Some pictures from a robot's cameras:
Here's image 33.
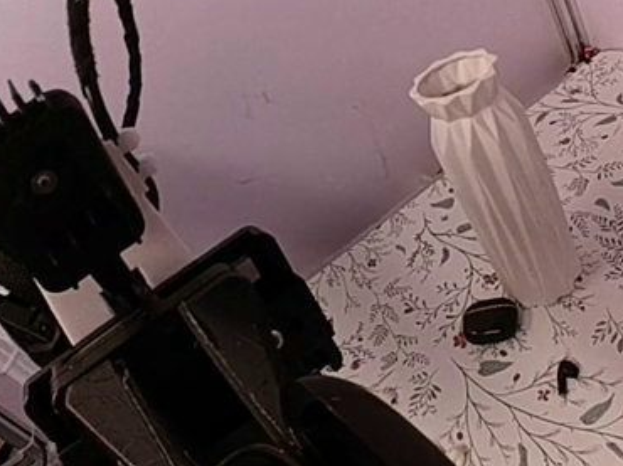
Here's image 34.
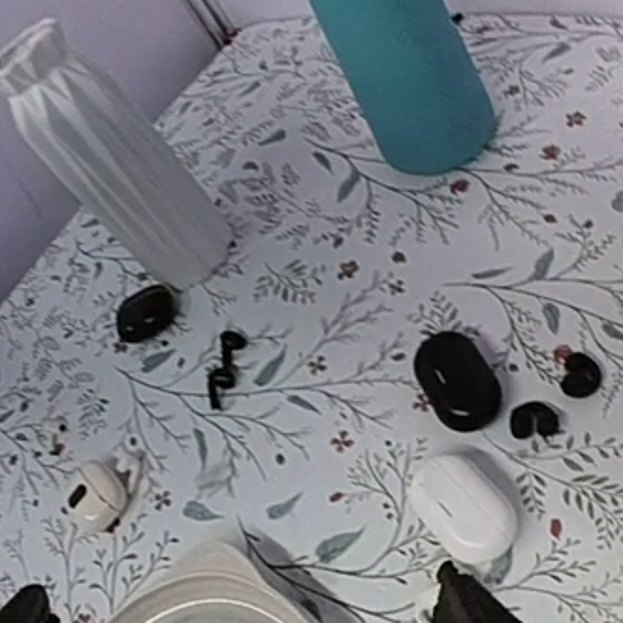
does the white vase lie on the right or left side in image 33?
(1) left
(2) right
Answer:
(2) right
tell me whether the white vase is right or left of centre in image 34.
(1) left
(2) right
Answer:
(1) left
